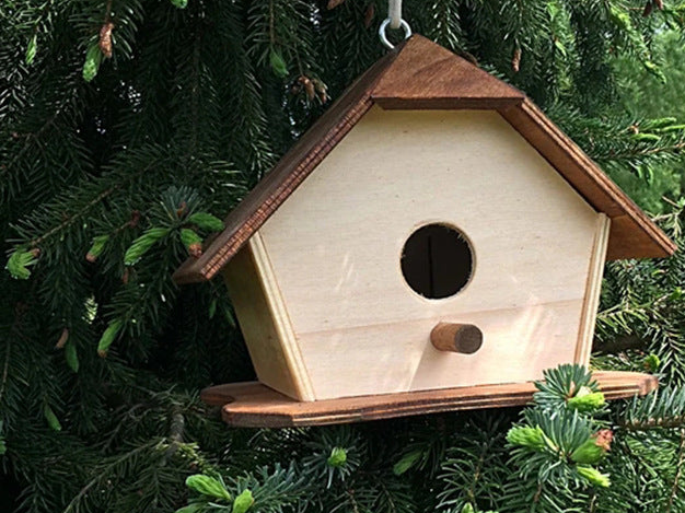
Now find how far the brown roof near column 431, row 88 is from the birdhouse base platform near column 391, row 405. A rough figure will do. Approximately 15 cm.
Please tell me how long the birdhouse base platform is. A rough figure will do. About 19 cm, I think.
